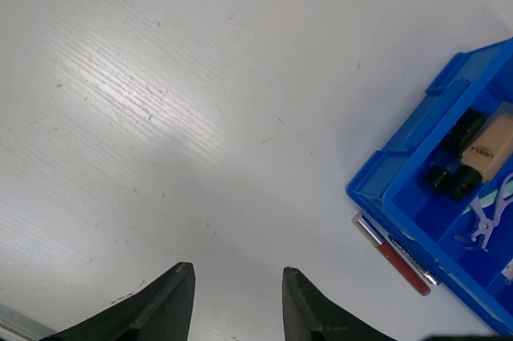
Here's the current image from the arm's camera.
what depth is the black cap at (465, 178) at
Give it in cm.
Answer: 36.2 centimeters.
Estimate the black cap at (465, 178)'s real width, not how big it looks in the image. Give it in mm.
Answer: 30 millimeters.
